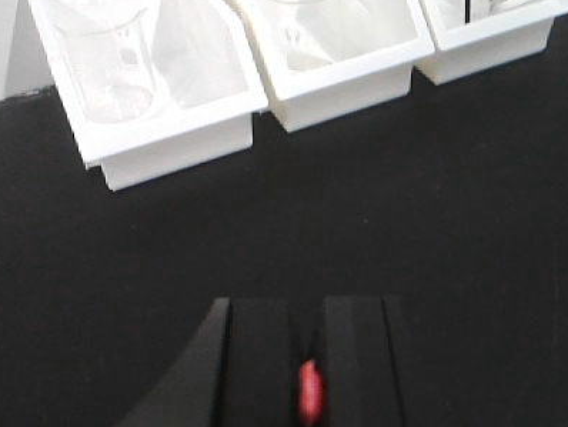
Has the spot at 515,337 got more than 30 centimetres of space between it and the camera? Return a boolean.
True
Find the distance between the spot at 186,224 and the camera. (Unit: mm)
Roughly 558 millimetres
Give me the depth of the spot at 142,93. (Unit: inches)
Roughly 27.1 inches
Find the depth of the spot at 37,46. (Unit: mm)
Roughly 709 millimetres
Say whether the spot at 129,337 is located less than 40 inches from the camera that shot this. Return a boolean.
True
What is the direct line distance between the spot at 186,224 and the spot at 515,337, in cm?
Roughly 25.8 centimetres
